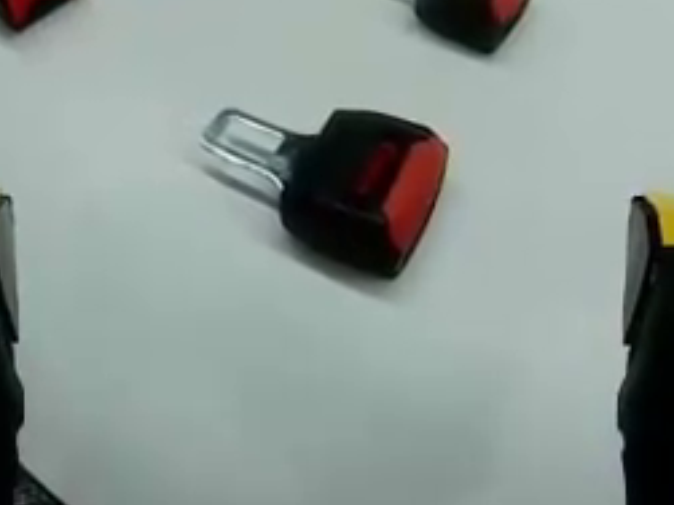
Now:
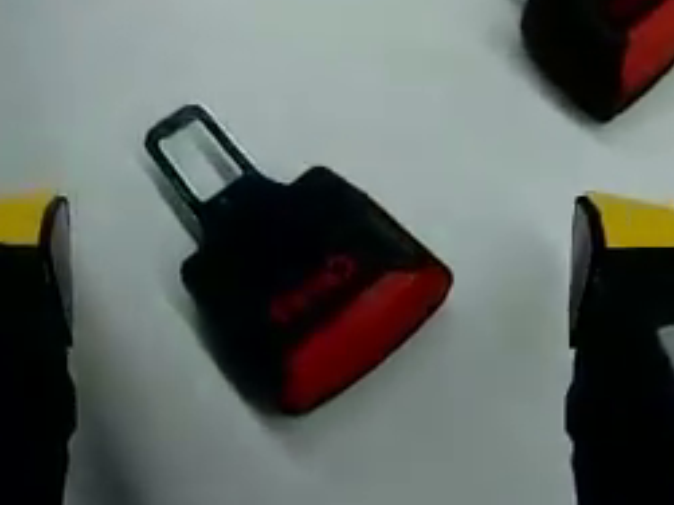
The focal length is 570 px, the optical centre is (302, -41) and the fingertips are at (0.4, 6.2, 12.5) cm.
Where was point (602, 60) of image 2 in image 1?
[480, 12]
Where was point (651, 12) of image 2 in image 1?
out of view
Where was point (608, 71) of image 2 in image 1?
[486, 19]
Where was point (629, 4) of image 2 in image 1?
out of view
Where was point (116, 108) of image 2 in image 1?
[154, 136]
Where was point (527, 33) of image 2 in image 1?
[421, 14]
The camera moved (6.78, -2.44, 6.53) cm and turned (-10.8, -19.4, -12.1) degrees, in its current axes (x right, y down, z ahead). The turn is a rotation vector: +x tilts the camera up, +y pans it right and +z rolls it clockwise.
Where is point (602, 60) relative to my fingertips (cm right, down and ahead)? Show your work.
Same point in image 1: (480, 12)
Lens distortion: too large to triangulate
Depth ≈ 14.3 cm
Right of the camera ≈ 8.4 cm
Down from the camera ≈ 2.9 cm
From the fingertips = (right, down, depth) - fingertips = (8.4, 2.9, 14.3) - (0.4, 6.2, 12.5) = (8.0, -3.3, 1.8) cm
Between the fingers? no
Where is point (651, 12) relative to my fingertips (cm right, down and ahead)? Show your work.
Same point in image 1: out of view, so can't triangulate
Depth ≈ 14.4 cm
Right of the camera ≈ 10.2 cm
Down from the camera ≈ 1.5 cm
From the fingertips = (right, down, depth) - fingertips = (10.2, 1.5, 14.4) - (0.4, 6.2, 12.5) = (9.8, -4.7, 1.9) cm
Between the fingers? no
